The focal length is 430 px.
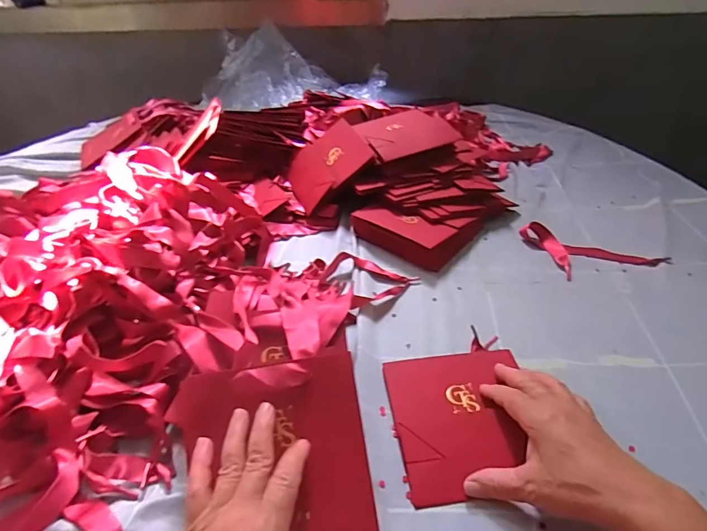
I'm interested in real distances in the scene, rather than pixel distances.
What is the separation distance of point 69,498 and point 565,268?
59.3 cm

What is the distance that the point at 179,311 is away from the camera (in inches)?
18.02

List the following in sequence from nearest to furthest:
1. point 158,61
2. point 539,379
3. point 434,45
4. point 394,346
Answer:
point 539,379 < point 394,346 < point 434,45 < point 158,61

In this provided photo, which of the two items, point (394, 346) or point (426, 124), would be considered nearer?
point (394, 346)

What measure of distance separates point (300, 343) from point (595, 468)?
0.792 ft

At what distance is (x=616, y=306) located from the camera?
527mm

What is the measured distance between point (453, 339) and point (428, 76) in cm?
101.0

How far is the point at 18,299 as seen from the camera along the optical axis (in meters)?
0.458

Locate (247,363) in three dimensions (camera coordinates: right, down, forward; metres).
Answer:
(-0.092, 0.085, 0.373)

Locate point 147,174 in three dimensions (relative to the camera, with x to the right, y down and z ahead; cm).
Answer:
(-26.5, -11.8, 55.3)

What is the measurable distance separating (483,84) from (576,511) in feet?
4.353

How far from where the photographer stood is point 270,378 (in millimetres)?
353

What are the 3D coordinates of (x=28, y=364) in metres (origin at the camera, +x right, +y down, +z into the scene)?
(-0.288, 0.087, 0.381)

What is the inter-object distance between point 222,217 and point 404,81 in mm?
930

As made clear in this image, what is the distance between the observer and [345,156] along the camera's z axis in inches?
27.07

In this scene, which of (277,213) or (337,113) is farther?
(337,113)

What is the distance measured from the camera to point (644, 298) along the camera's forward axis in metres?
0.537

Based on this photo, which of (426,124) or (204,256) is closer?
(204,256)

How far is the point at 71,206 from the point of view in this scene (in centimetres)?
50.8

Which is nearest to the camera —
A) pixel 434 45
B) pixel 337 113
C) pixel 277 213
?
pixel 277 213

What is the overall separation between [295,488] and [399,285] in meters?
0.306

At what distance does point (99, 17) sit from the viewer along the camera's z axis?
1539mm

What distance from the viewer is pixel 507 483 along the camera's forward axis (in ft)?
1.086
